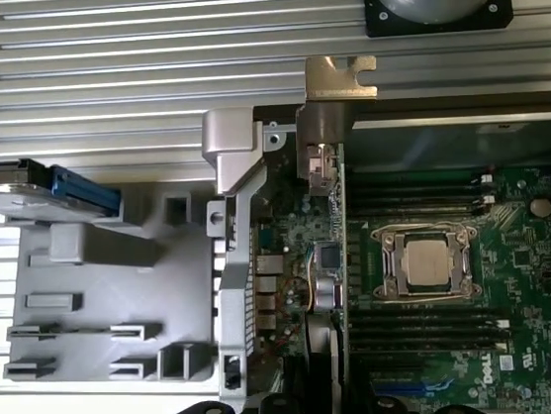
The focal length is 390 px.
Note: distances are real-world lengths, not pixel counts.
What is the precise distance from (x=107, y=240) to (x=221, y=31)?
28.6 centimetres

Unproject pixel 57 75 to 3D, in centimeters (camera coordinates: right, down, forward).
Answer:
(-26.7, -16.1, 48.7)

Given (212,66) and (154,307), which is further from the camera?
(212,66)

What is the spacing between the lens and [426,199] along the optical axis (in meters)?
0.381

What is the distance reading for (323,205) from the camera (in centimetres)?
39.3

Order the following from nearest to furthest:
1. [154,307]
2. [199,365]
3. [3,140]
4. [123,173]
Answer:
[199,365], [154,307], [123,173], [3,140]

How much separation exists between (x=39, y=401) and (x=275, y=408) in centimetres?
44.1

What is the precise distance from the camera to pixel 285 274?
15.22 inches

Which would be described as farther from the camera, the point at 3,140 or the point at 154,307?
the point at 3,140

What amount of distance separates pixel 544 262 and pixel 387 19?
0.304 m

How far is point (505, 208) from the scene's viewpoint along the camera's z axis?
14.59 inches

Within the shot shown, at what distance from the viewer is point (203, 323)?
0.403 meters

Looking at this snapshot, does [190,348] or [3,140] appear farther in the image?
[3,140]

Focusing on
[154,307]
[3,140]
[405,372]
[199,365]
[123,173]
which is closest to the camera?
[405,372]

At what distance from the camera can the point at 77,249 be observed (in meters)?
0.285

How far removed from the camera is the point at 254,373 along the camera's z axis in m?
0.303

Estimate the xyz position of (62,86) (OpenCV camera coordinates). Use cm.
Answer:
(-25.7, -14.5, 48.0)

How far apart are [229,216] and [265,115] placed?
2.80 inches

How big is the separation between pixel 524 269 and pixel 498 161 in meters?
0.106

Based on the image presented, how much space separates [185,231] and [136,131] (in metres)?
0.135

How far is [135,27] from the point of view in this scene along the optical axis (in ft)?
1.587

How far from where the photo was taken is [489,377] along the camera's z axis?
347 millimetres

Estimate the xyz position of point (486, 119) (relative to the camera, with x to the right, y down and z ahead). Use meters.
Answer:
(0.133, -0.055, 0.242)
